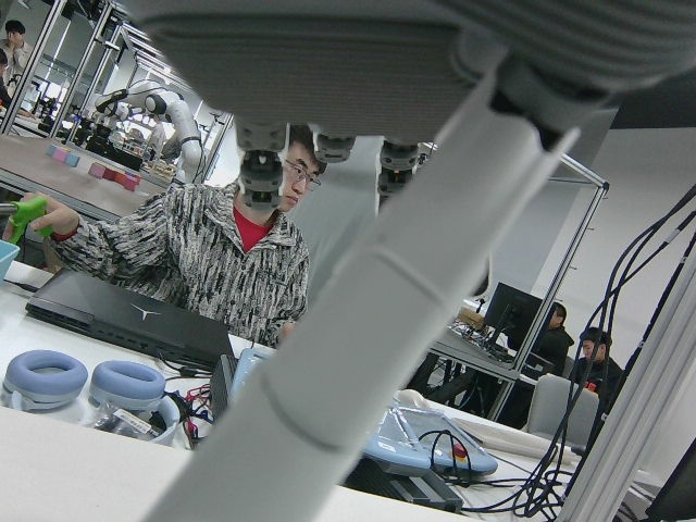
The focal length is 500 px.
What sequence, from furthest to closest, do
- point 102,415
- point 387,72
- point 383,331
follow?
point 102,415 → point 387,72 → point 383,331

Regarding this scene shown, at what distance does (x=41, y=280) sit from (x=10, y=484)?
0.744 metres

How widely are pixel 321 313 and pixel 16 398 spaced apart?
63.5 centimetres

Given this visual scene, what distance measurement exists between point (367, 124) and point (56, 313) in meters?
0.884

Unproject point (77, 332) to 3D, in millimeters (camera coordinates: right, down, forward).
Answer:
(-457, 123, 844)

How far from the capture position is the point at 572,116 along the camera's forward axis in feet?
0.234

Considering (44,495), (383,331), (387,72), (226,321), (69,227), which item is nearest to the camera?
(383,331)

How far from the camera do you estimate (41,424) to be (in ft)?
1.434

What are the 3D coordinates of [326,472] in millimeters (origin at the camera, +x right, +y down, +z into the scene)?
(-3, 28, 67)

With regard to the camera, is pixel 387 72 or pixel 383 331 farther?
pixel 387 72

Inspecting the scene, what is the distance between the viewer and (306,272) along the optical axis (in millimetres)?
1544

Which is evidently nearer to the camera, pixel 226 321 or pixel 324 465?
pixel 324 465

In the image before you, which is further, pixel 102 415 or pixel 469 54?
pixel 102 415

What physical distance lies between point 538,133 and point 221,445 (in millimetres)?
61

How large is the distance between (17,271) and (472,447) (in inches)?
38.48

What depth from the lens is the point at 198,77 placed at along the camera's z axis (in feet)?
0.306

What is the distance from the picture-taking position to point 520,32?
64 mm

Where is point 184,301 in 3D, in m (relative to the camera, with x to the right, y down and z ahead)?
(-0.453, 0.118, 1.378)

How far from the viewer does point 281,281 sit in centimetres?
147.1

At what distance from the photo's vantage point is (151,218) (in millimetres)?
1347

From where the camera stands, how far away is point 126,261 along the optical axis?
1.318 m

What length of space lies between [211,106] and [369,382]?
0.066 metres

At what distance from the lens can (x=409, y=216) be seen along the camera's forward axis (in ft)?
0.223
